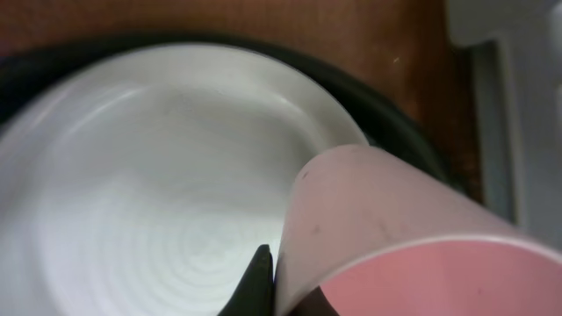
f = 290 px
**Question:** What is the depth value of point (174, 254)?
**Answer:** It's about 14.2 cm away.

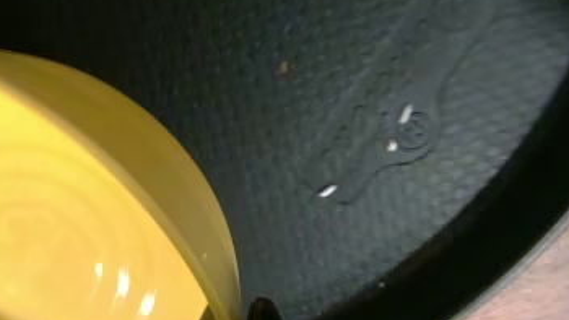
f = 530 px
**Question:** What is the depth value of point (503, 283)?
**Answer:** It's about 20.3 cm away.

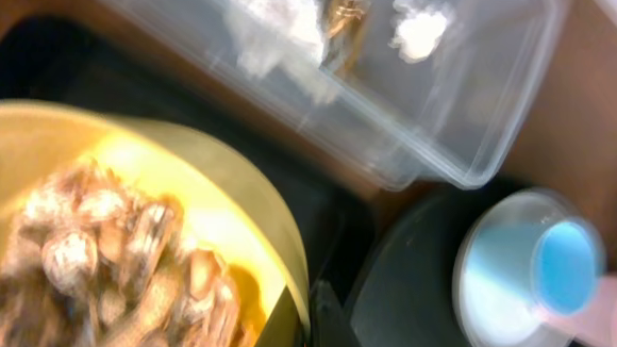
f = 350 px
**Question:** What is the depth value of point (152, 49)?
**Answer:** It's about 25.6 cm away.

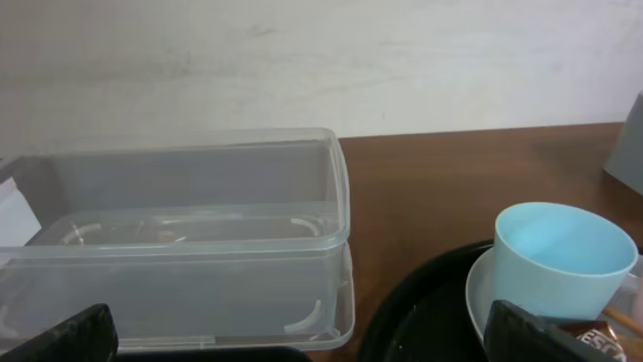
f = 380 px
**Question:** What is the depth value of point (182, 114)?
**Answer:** It's about 59.6 cm away.

